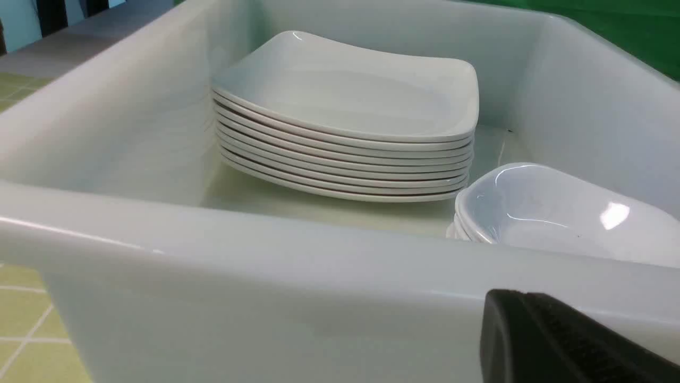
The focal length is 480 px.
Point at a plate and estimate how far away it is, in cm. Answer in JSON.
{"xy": [341, 89], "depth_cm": 47.4}
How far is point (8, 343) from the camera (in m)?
0.289
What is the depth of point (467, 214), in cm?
27.0
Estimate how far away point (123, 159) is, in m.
0.289
